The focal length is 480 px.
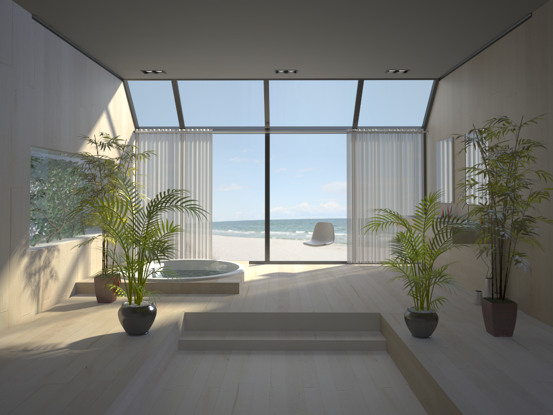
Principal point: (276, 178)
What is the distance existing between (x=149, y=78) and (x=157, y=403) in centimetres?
481

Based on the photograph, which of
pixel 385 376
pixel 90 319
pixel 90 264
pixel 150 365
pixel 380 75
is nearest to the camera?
pixel 150 365

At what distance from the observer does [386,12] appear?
14.2 ft

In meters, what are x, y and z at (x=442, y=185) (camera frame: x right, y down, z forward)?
(2.32, 0.09, 6.69)

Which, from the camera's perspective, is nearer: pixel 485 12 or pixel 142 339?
pixel 142 339

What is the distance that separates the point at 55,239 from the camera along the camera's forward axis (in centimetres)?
495

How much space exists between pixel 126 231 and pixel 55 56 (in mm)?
2273

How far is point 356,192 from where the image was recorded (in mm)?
7420

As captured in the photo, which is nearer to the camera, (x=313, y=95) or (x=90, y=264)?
(x=90, y=264)

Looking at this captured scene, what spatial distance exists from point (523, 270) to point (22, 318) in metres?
4.59

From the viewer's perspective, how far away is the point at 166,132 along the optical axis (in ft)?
24.3

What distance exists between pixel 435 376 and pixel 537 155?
235cm

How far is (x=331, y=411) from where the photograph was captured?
120 inches

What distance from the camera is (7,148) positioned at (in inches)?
157

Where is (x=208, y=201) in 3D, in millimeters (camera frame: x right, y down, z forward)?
(-1059, 357, 7412)

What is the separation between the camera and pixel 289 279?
6.19m

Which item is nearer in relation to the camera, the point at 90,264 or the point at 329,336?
the point at 329,336

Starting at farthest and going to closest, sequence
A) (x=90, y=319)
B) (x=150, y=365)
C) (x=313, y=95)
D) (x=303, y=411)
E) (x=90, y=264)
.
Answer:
(x=313, y=95)
(x=90, y=264)
(x=90, y=319)
(x=150, y=365)
(x=303, y=411)

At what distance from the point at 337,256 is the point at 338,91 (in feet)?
20.1

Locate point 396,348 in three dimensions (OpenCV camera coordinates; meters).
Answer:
(0.96, 1.36, 3.83)

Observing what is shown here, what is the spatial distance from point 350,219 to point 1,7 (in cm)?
524

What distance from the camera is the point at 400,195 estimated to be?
741 cm

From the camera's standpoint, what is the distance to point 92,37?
502 centimetres
